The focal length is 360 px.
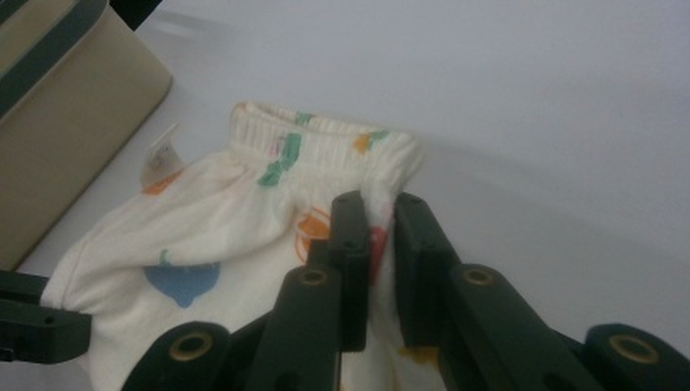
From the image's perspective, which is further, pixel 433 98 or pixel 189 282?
pixel 433 98

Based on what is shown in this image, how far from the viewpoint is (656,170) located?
14.1 cm

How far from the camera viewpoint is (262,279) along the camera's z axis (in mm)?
124

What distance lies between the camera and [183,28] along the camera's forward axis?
0.37 meters

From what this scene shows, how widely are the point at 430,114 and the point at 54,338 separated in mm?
185

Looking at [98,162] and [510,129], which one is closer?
[510,129]

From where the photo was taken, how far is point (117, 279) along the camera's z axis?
0.13 meters

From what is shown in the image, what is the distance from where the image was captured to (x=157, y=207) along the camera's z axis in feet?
0.45

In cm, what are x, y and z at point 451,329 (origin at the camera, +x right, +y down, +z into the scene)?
(2.1, 2.7, 7.0)

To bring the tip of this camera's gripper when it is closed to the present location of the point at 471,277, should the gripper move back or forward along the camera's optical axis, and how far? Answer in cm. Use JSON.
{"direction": "back", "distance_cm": 4.2}

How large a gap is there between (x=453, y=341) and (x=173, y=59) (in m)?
0.37

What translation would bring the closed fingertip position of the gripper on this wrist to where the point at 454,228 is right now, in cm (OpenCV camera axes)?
(4.1, 0.9, 4.9)

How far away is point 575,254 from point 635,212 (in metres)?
0.03

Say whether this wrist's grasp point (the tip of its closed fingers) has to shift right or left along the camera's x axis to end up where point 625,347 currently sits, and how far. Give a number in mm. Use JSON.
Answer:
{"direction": "right", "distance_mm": 34}

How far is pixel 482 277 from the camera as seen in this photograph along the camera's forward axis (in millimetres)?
71

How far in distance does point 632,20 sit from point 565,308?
15.1 centimetres

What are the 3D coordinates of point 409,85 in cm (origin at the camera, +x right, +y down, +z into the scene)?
(3.9, -6.6, 21.2)

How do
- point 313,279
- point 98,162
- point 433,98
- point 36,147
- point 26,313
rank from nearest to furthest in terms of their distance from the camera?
point 313,279
point 26,313
point 433,98
point 36,147
point 98,162

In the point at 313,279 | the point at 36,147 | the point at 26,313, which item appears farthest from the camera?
the point at 36,147

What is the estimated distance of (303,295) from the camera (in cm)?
6.5

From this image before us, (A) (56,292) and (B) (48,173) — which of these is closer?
(A) (56,292)

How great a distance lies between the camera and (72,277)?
0.12m

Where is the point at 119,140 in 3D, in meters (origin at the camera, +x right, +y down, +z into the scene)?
(-0.192, -0.046, 0.300)

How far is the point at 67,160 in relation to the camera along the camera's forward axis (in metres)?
0.28

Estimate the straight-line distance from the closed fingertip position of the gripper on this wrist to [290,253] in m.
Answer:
0.03

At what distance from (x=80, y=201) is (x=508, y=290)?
1.106 ft

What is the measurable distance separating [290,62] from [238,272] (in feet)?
0.62
